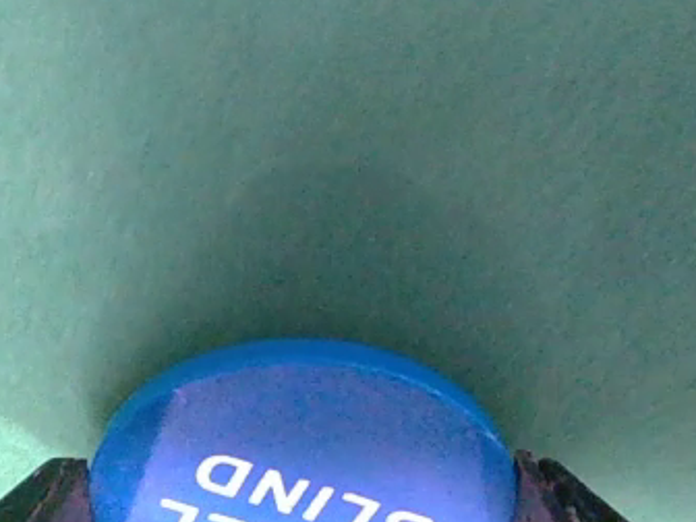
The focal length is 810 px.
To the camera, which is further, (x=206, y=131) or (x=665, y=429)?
(x=665, y=429)

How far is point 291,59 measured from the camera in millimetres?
76

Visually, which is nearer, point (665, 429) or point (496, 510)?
point (496, 510)

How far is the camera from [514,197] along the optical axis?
0.274ft

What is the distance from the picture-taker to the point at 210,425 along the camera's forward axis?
8.5 cm

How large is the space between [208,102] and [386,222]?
0.022 metres

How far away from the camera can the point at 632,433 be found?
0.331ft

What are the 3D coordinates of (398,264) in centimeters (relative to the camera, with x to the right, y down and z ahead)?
(0.5, 0.0, 8.8)

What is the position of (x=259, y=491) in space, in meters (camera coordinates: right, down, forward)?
(-0.010, 0.025, 0.090)

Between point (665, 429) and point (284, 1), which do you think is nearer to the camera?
point (284, 1)

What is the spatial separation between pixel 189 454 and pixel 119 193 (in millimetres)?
29

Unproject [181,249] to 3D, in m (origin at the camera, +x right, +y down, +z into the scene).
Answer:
(-0.018, -0.001, 0.086)

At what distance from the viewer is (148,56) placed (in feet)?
0.246

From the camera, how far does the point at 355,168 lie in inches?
3.21

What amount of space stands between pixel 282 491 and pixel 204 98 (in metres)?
0.043

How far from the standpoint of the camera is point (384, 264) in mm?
88

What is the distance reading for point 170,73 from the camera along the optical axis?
76 millimetres

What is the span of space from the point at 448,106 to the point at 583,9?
0.049 feet

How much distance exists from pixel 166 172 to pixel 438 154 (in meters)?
0.028

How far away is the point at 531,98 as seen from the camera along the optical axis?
0.078m
